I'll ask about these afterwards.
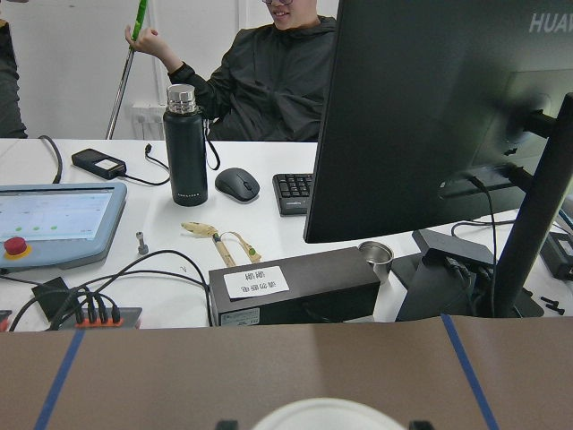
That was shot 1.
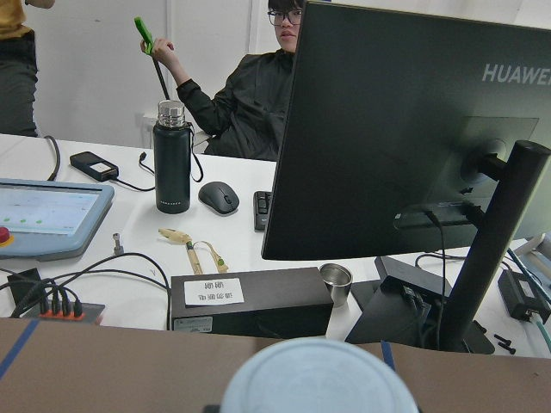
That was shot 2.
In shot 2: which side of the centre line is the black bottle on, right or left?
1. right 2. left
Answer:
2
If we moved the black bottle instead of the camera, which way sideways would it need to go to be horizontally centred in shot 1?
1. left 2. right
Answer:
2
